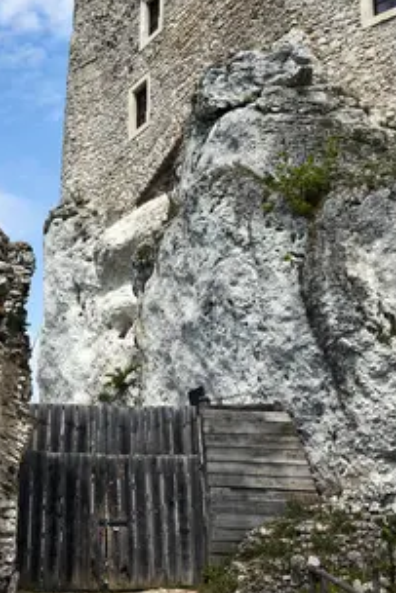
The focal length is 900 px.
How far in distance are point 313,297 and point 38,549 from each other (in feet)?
17.5

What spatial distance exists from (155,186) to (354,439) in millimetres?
10066

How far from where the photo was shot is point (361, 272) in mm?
12942

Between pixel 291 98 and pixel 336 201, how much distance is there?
2916mm

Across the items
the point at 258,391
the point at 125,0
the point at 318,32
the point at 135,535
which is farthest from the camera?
the point at 125,0

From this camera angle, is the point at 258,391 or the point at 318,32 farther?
the point at 318,32

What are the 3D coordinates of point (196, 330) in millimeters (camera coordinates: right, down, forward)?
(-31, 587, 15442)

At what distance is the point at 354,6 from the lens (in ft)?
55.1

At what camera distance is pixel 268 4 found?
60.1 ft

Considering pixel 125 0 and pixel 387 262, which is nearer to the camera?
pixel 387 262

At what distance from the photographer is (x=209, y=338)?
15.0 metres

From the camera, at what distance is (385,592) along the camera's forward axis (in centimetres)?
1018

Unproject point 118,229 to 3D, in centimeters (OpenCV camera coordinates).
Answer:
(-184, -155, 2080)

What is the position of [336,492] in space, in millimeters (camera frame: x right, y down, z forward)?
(1859, 2630, 11989)

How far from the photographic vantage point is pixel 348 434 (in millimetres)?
12222

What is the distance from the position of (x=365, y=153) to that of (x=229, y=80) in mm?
3382

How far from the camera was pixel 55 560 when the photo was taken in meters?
11.1

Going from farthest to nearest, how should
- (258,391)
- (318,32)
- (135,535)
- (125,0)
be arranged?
(125,0) → (318,32) → (258,391) → (135,535)

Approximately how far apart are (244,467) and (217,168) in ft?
19.1

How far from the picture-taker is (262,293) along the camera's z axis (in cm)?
1416

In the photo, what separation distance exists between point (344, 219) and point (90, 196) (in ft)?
33.9

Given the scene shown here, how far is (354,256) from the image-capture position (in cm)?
1311

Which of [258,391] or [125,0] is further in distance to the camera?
[125,0]
